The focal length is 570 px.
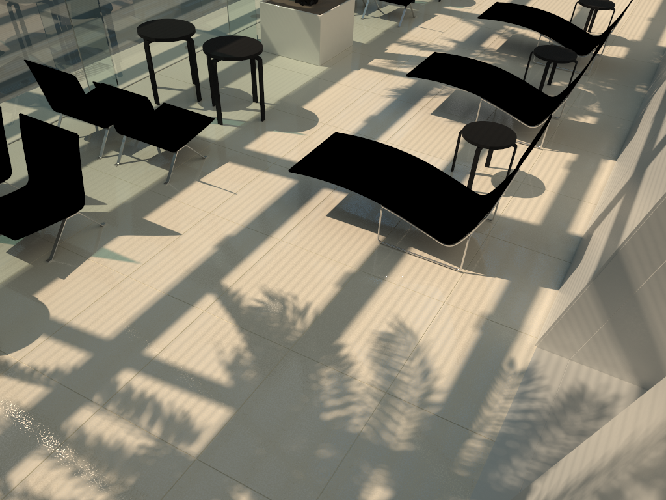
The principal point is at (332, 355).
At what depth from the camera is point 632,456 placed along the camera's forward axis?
1.70m

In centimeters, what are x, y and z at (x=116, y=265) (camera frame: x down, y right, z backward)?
(-79, -190, -495)

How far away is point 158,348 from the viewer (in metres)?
4.31

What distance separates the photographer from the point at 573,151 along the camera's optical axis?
6.68 metres

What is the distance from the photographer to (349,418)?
12.9ft

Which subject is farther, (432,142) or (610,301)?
(432,142)

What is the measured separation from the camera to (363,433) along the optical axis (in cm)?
386

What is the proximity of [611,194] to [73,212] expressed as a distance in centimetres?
492

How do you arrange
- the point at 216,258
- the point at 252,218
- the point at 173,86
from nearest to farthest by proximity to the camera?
the point at 216,258 < the point at 252,218 < the point at 173,86

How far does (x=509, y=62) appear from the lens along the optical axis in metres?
8.49

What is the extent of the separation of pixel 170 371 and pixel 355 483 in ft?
5.28

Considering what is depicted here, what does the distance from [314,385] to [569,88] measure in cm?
500

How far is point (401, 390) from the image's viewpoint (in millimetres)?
4122

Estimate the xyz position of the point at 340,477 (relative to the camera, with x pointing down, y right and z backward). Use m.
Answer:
(0.78, 0.05, -3.62)

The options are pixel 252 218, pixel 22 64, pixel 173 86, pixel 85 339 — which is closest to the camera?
pixel 85 339

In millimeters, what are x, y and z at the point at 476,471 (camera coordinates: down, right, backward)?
(754, 933, -3689)

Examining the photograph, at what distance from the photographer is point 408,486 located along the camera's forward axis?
3.60 m

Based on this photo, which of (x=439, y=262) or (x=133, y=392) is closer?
(x=133, y=392)

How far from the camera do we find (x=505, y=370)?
4297 millimetres

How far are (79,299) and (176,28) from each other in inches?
158

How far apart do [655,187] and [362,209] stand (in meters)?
2.73

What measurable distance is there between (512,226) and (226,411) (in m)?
3.42
